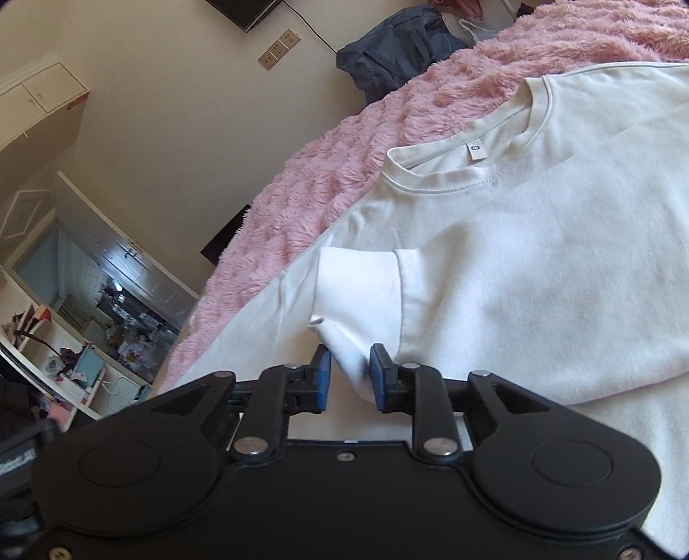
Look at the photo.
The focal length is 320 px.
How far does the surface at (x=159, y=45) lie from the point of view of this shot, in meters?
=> 1.295 m.
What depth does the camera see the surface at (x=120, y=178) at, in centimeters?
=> It's roughly 203.4 cm from the lens.
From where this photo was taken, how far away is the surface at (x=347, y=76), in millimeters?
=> 1390 mm.
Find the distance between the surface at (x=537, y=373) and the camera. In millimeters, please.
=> The depth is 114 mm.
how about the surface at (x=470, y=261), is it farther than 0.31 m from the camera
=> Nope
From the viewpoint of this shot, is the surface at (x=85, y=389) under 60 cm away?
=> Nope
